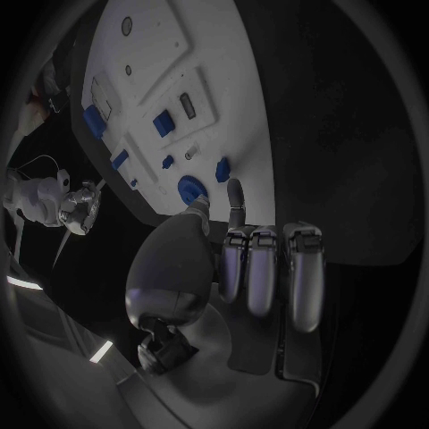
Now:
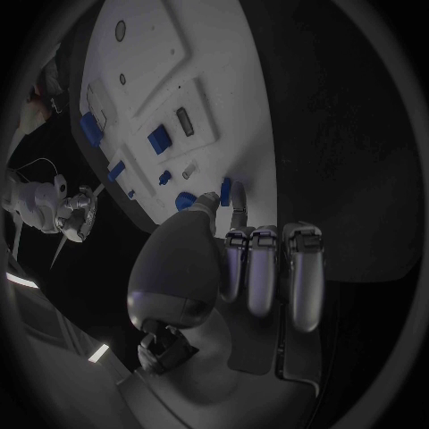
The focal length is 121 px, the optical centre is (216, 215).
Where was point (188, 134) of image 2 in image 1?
[190, 117]
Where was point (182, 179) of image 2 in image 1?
[185, 161]
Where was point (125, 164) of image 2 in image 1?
[128, 152]
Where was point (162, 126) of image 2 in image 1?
[166, 111]
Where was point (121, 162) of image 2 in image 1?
[124, 151]
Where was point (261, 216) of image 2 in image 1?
[259, 194]
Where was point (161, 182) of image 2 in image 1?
[164, 166]
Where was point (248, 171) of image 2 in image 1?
[246, 149]
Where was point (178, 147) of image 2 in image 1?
[180, 130]
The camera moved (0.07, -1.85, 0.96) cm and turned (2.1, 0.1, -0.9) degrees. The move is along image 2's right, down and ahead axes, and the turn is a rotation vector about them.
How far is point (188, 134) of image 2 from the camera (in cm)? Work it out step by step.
Same point in image 1: (190, 117)
Lens distortion: too large to triangulate
Estimated depth ~ 11.2 cm
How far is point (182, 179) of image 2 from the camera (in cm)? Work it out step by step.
Same point in image 1: (185, 161)
Lens distortion: too large to triangulate
Estimated depth ~ 17.8 cm
